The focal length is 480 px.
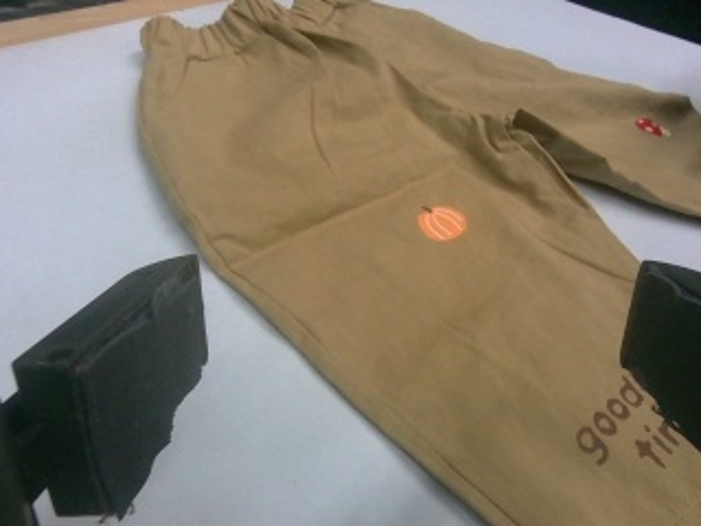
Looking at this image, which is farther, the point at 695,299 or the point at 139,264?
the point at 139,264

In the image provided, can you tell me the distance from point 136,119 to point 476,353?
9.39 inches

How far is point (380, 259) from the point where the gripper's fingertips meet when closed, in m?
0.11

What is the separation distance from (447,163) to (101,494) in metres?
0.26

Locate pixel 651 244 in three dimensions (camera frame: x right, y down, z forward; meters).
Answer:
(0.167, -0.010, 0.255)

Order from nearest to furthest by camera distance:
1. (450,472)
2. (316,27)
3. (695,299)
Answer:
(695,299)
(450,472)
(316,27)

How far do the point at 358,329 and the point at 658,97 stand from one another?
1.111 feet

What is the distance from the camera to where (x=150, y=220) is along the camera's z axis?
0.23m

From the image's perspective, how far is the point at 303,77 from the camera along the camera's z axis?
31.4cm

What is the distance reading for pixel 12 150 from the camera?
0.852ft

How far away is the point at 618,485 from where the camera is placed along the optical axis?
0.16 m

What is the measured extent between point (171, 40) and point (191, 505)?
1.009 feet

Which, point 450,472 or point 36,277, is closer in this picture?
point 450,472

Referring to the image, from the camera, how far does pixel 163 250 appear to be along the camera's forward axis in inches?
8.63

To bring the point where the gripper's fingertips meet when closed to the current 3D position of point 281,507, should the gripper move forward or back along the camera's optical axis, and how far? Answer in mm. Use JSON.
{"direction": "forward", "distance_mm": 36}

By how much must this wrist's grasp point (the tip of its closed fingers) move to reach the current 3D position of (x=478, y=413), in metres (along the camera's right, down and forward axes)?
(0.034, 0.049, 0.063)

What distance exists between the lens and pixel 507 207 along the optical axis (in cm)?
26.4

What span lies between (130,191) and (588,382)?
0.23 meters

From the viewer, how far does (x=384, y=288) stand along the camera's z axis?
0.703ft

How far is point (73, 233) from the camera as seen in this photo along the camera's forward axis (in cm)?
22.2

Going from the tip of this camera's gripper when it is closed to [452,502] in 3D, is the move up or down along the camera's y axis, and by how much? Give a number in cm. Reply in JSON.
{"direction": "down", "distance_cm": 7.1}

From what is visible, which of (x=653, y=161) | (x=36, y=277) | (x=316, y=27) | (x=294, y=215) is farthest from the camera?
(x=316, y=27)

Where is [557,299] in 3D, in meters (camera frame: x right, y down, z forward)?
(0.097, 0.017, 0.219)

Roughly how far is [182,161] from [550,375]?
213 mm

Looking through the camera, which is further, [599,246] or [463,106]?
[463,106]

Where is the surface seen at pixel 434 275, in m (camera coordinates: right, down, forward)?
(0.040, 0.006, 0.223)

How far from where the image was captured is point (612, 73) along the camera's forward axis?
418 mm
